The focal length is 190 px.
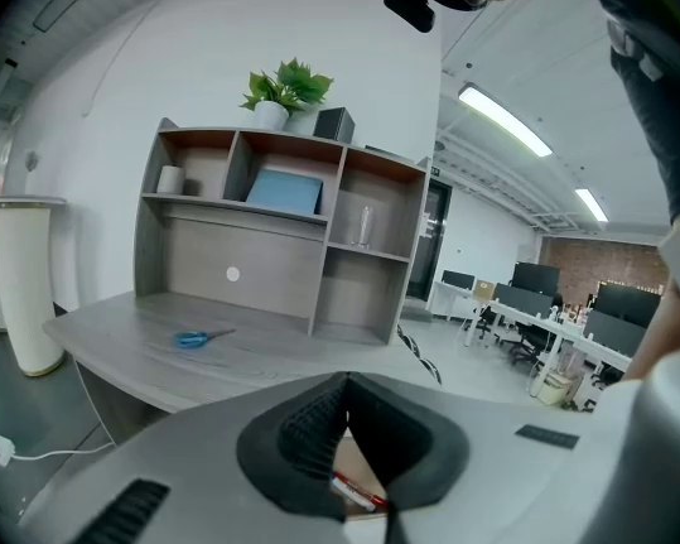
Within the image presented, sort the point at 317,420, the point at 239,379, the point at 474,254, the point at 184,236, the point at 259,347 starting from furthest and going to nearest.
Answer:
the point at 474,254 → the point at 184,236 → the point at 259,347 → the point at 239,379 → the point at 317,420

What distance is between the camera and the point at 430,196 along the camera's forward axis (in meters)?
3.393

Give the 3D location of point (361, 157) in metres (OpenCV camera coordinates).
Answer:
(0.061, -0.338, 0.511)

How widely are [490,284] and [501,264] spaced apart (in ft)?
7.301

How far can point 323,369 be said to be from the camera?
39.1cm

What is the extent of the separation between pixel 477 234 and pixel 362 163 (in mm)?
4061

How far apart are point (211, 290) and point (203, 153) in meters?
0.503

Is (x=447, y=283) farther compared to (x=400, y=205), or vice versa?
(x=447, y=283)

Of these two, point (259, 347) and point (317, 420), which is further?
point (259, 347)

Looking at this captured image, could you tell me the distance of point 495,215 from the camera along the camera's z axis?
3410mm

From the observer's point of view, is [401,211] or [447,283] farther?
[447,283]

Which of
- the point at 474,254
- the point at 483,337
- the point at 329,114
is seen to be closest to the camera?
the point at 329,114

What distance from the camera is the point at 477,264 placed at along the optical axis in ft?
11.605

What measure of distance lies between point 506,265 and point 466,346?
269.1 centimetres

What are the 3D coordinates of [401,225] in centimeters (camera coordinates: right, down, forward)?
(21.0, -16.1, 62.3)

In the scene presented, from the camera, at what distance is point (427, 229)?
137.57 inches

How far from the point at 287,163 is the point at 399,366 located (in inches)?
28.05

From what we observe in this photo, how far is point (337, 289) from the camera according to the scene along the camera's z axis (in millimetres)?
665

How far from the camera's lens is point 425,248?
354.8 cm

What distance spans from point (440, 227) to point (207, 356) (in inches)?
157.48

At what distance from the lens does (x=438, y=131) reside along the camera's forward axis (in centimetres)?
198.8

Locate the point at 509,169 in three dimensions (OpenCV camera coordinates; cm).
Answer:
(263.4, -165.1, 218.7)

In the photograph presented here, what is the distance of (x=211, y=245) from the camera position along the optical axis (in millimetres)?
599
